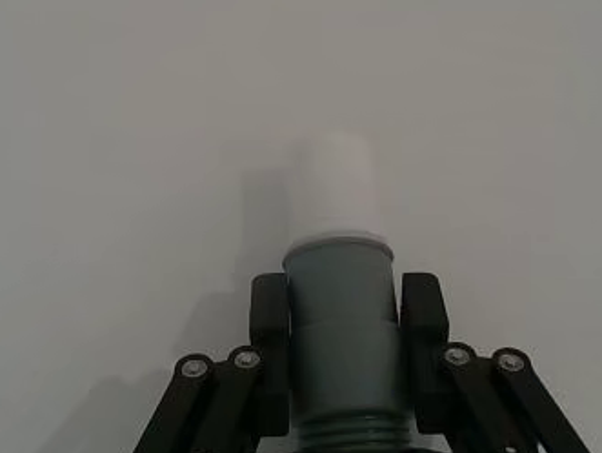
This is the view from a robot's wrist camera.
Question: Please determine how far apart point [26, 110] and point [306, 271] are.
A) 15 centimeters B) 10 centimeters
Answer: B

Question: Please determine how far apart point [333, 235] and point [93, 100] are.
A) 8 centimeters B) 18 centimeters
Answer: A

Question: Please determine how far apart point [322, 11] and point [77, 335] are.
A) 6 centimeters B) 12 centimeters C) 23 centimeters
Answer: B

Question: Give the depth of point [306, 271] relative to the camera.
A) 9 centimeters B) 16 centimeters C) 5 centimeters
Answer: B

